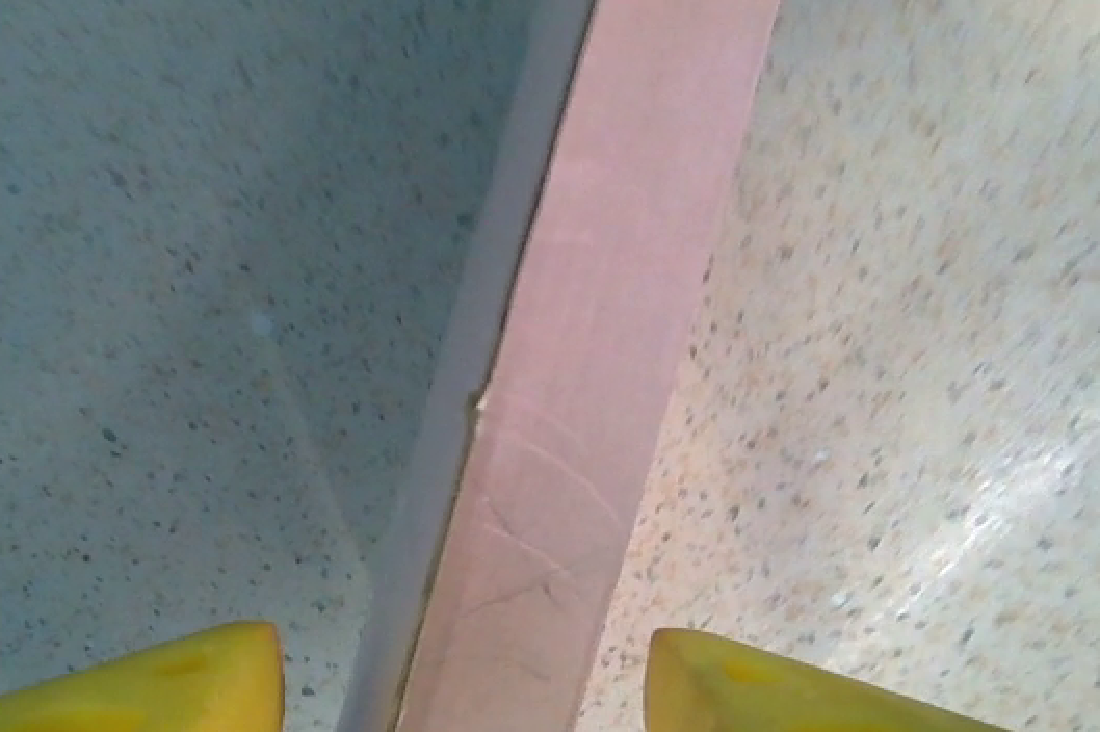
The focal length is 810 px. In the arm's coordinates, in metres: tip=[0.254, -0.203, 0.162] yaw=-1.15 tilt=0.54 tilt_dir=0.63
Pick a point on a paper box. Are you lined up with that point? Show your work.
Paper box: at (618, 396)
Spot straight below the gripper: (477, 633)
Error right in the image ≈ 0.020 m
Error up in the image ≈ 0.032 m
Image right, in the arm's axes = (cos(yaw), sin(yaw)) = (cos(-1.15), sin(-1.15)) = (0.408, -0.913)
Image up, in the arm's axes = (-sin(yaw), cos(yaw)) = (0.913, 0.408)
Move = error right × image right + error up × image up = 0.020 × (0.408, -0.913) + 0.032 × (0.913, 0.408) = (0.037, -0.005) m
Goal = tip + move = (0.254, -0.203) + (0.037, -0.005) = (0.291, -0.208) m
Distance to move = √(0.037² + (-0.005)²) = 0.037 m
Lined up (within 0.02 m)? 0.037 ≥ 0.02, so no
